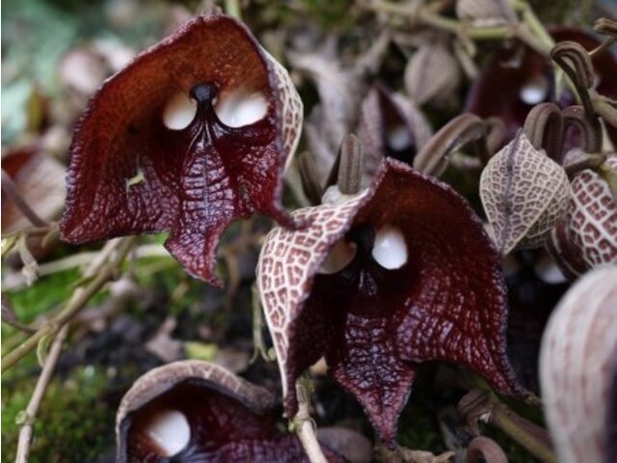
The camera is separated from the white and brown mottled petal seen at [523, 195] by 0.234 m.
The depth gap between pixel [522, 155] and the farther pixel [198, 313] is 0.085 m.
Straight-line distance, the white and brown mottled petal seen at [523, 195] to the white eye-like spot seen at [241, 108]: 0.057 m.
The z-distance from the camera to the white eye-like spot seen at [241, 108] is 0.246 m.
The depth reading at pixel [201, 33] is 0.231 m.
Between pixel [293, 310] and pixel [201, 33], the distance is 0.055 m.
